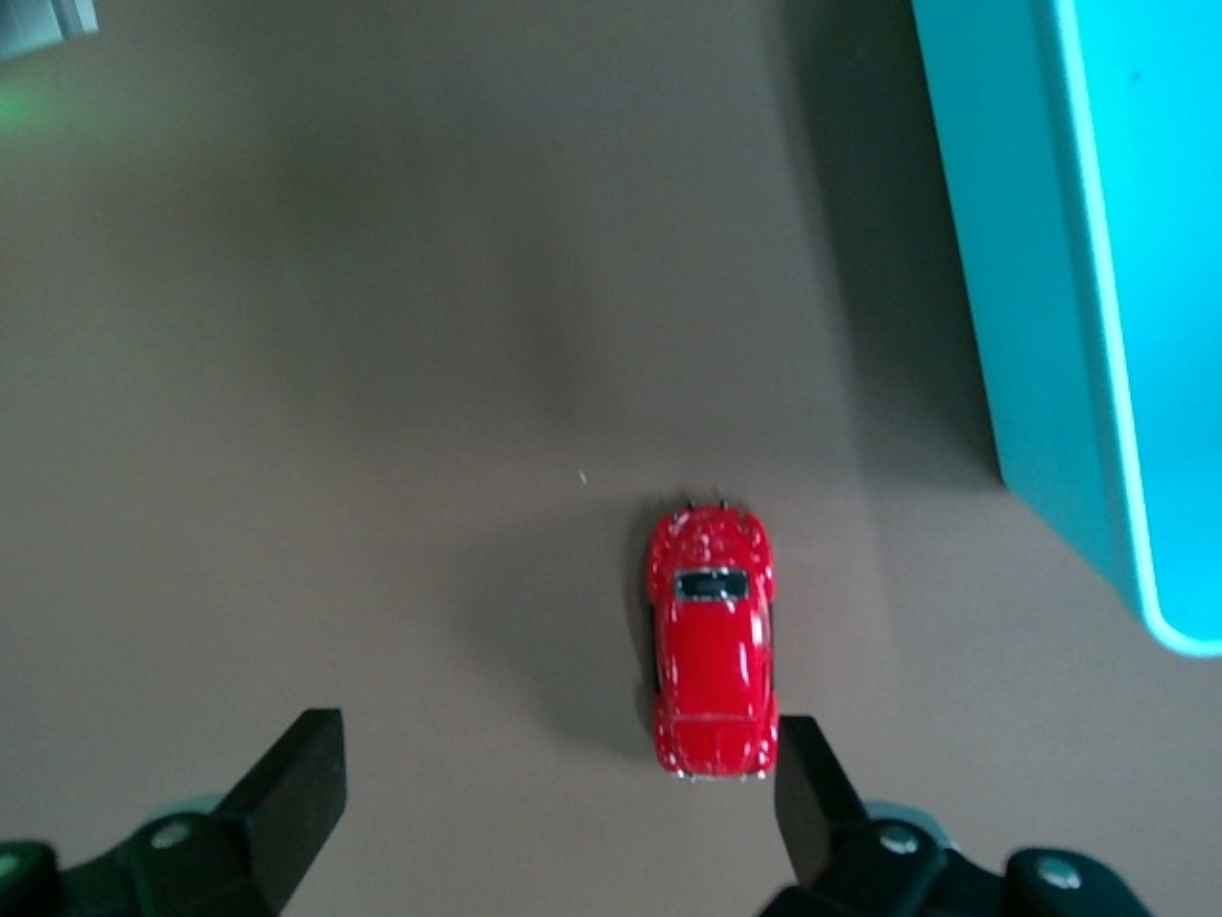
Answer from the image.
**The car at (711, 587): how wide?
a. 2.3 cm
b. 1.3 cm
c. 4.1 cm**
c. 4.1 cm

